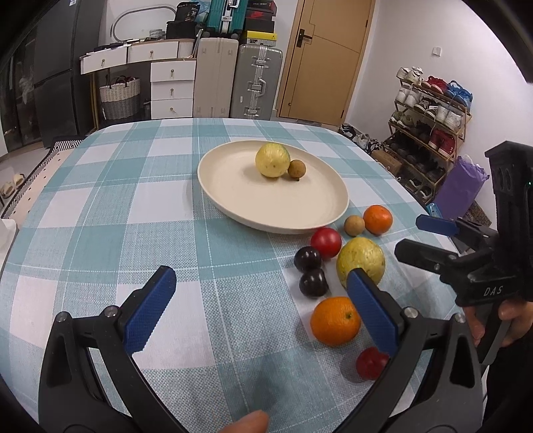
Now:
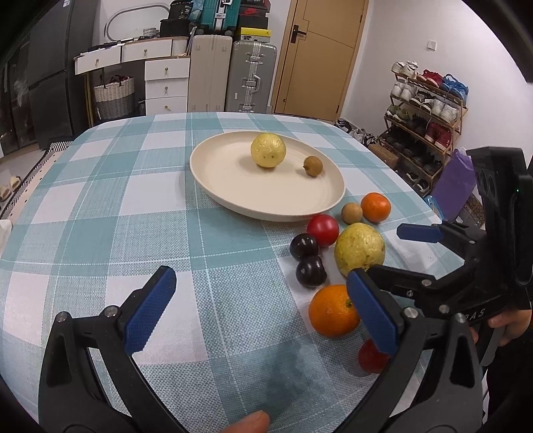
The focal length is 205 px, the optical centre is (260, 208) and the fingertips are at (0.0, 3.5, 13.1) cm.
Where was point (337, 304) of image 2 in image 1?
[338, 316]
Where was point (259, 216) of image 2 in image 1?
[265, 229]
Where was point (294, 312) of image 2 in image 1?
[297, 321]
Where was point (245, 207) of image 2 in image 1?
[250, 219]
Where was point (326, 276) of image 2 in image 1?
[328, 288]
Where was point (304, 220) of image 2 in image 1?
[309, 233]
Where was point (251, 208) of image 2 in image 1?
[256, 221]
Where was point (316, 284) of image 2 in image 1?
[318, 296]
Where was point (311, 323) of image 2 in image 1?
[312, 332]
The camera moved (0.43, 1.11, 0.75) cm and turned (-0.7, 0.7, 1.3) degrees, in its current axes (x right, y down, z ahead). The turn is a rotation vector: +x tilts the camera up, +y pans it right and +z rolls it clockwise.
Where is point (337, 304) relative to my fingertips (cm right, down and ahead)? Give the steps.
Match in image 1: (338, 316)
Lens distortion: too large to triangulate
Estimated depth ≈ 13.7 cm
Right of the camera ≈ 5.9 cm
Down from the camera ≈ 7.4 cm
From the fingertips = (right, down, depth) − fingertips = (5.9, 7.4, 13.7) − (0.0, 3.5, 13.1) = (5.9, 3.9, 0.6) cm
Between the fingers? no
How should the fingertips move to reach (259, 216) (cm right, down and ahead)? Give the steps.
Match in image 1: (265, 229)
Lens distortion: small
Without the rotation = (265, 229) rotated by (0.7, -0.7, -1.3) degrees = (263, 226)
Disparity in y = 226 − 216 = 10 px
Pixels from centre = 226 − 208 = 18 px
Depth = (focal length × move down − pixels from centre × move ahead) ÷ disparity = (205 × 1.11 − 18 × 0.75) ÷ 10 = (227.55 − 13.5) ÷ 10 = 214.05 ÷ 10 = 21.4 cm
Right of the camera = (x − centre x) × depth ÷ focal length = (259 − 260) × 21.4 ÷ 205 = -0.1 cm
Down from the camera = (y − centre y) × depth ÷ focal length = (216 − 208) × 21.4 ÷ 205 = 0.8 cm
From the fingertips = (right, down, depth) − fingertips = (-0.1, 0.8, 21.4) − (0.0, 3.5, 13.1) = (-0.1, -2.7, 8.3) cm
Between the fingers? no
